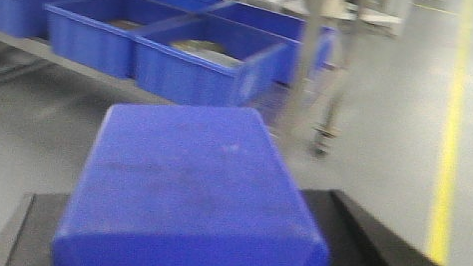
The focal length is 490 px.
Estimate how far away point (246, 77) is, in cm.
140.4
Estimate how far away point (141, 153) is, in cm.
10.2
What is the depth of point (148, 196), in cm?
8.6
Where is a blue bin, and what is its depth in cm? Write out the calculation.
Location: (190, 242)
Edge pixels: (59, 226), (315, 226)
Size in pixels = 315 - 59 = 256 px
Physical size ≈ 4.0 cm
Distance = focal length × physical size / size in pixels = 490 × 4.0 / 256 = 7.7 cm
